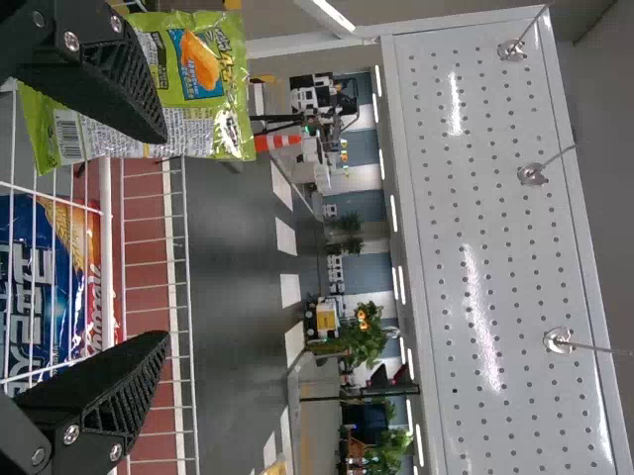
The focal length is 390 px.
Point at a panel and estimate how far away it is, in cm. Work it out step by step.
Pixel: (494, 297)
Edge pixels: (408, 270), (590, 237)
Span in pixels = √((590 − 408)² + (270 − 237)²) = 185 px
True span ≈ 19.7 cm
Distance = focal length × true span ÷ span in pixels = 390 × 19.7 ÷ 185 = 41.5 cm
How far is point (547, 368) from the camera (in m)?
0.398
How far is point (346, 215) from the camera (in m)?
7.973
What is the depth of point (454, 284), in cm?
41.6
